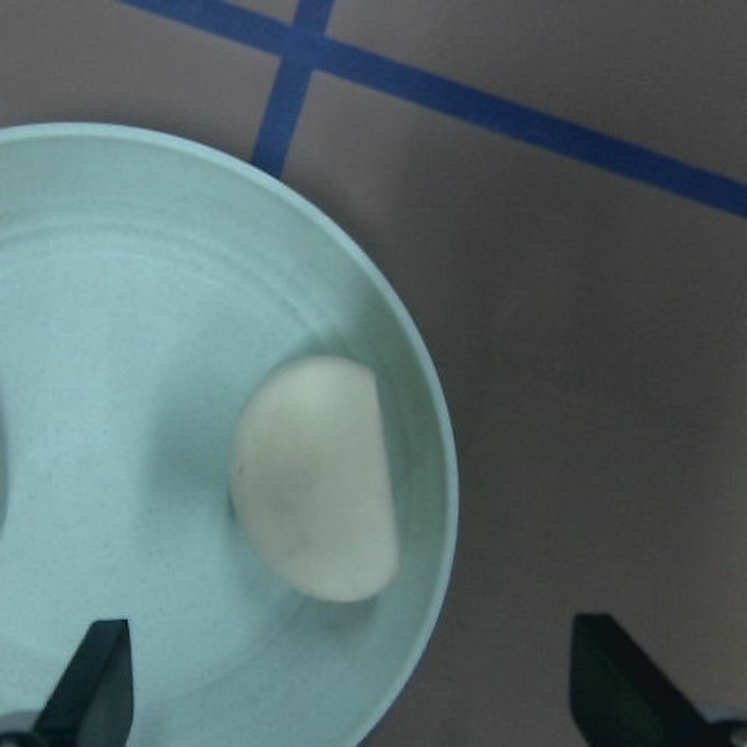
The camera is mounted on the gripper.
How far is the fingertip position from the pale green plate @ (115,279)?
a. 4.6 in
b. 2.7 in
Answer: a
